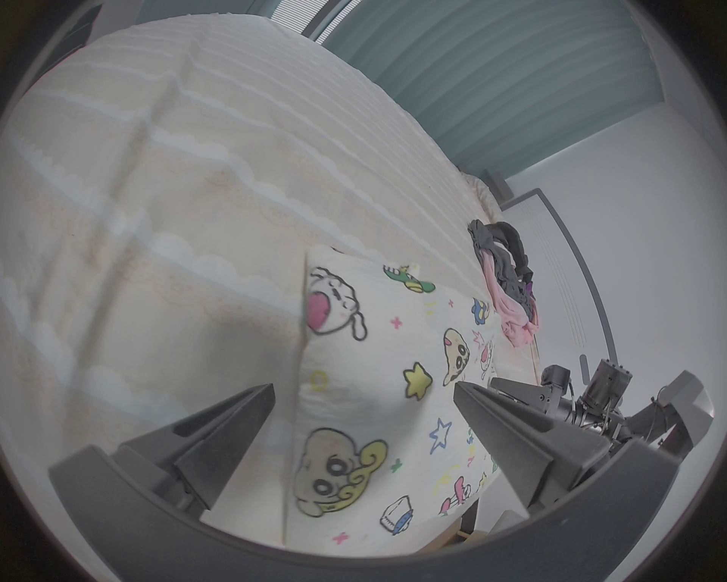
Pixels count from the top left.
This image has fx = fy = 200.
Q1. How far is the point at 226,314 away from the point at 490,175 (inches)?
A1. Best guess: 77.9 in.

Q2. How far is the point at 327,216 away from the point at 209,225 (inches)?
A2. Best guess: 3.8 in.

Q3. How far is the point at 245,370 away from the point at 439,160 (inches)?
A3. Best guess: 36.4 in.

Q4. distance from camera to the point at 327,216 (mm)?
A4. I'd estimate 165 mm.

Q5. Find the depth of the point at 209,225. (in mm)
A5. Depth: 96 mm.

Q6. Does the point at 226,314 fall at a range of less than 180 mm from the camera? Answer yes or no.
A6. yes

